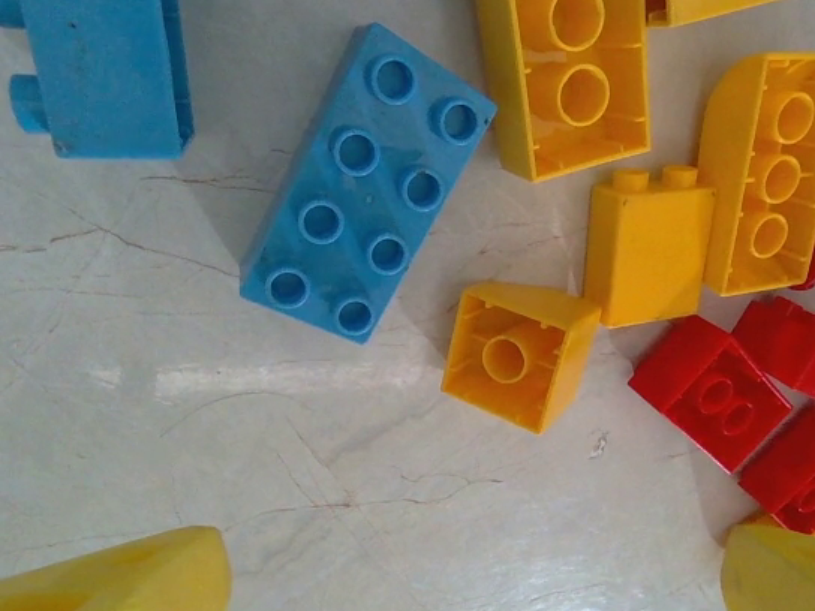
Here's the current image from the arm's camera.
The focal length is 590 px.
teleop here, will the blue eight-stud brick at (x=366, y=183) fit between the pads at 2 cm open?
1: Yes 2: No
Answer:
2
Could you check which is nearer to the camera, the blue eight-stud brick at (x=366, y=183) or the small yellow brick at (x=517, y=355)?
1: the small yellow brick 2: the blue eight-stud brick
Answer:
2
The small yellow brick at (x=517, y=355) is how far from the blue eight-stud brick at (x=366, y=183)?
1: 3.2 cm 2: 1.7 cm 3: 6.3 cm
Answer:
3
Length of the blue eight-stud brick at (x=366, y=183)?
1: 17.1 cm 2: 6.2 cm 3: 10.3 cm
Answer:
2
